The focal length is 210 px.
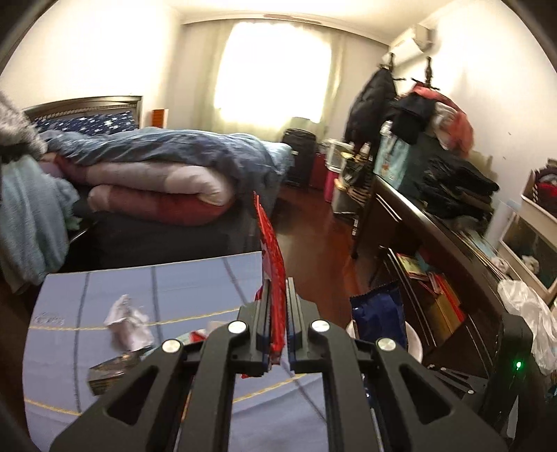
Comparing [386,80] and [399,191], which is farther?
[386,80]

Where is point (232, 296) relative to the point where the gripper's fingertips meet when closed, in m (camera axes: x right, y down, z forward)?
(-0.089, 0.088, 0.253)

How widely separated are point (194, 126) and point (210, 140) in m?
2.87

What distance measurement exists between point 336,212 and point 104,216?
1976mm

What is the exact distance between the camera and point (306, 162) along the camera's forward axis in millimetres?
2665

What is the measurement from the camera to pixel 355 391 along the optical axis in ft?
0.15

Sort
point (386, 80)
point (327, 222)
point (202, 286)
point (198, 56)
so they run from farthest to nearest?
point (198, 56), point (327, 222), point (386, 80), point (202, 286)

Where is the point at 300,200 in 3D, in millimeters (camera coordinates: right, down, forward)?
(242, -346, 2401)

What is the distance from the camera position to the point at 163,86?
235.5cm

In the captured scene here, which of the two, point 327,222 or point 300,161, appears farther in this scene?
point 300,161

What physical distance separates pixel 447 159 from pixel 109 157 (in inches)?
47.38

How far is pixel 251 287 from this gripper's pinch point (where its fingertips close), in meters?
0.30

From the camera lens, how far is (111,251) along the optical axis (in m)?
0.60

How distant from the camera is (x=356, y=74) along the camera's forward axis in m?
2.30

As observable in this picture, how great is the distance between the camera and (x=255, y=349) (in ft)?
0.23

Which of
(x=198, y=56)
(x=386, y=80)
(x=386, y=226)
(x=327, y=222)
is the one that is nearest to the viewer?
(x=386, y=226)

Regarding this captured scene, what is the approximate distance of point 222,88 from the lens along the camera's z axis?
2521 mm

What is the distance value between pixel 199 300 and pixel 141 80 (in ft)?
10.18

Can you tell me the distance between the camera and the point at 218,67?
235.1cm

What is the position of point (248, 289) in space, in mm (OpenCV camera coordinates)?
(-61, 115, 409)

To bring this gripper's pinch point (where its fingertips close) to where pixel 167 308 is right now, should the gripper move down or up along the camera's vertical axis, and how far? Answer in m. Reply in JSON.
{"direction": "down", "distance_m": 0.101}

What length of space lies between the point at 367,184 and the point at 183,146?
61.85 inches

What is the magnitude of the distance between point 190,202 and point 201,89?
9.888ft

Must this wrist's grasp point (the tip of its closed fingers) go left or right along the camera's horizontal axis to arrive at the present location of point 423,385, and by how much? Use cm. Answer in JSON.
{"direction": "right", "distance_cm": 4.7}

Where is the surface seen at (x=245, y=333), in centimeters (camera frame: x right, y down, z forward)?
(-1.3, 4.0, 7.6)

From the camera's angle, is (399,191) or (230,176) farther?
(399,191)

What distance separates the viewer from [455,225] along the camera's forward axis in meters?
0.61
